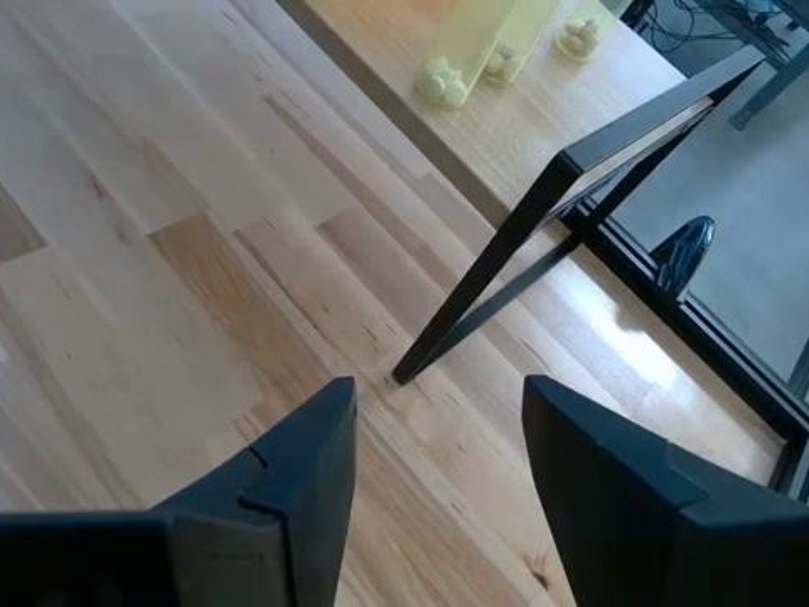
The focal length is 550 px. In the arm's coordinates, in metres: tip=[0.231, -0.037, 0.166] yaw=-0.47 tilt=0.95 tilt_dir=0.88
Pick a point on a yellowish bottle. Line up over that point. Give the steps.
Yellowish bottle: at (471, 32)
Where the gripper would land: (304, 541)
Gap right in the picture ≈ 0.034 m
Gap up in the picture ≈ 0.198 m
Picture right, in the arm's axes = (cos(yaw), sin(yaw)) = (cos(-0.47), sin(-0.47)) = (0.892, -0.453)
Picture up, in the arm's axes = (-sin(yaw), cos(yaw)) = (0.453, 0.892)
Move = gap right · picture right + gap up · picture up = 0.034 · (0.892, -0.453) + 0.198 · (0.453, 0.892) = (0.120, 0.161) m
Goal = tip + move = (0.231, -0.037) + (0.120, 0.161) = (0.351, 0.124) m
Length of the move = √(0.120² + 0.161²) = 0.201 m
Lined up before moving (within 0.02 m)? 0.201 ≥ 0.02, so no
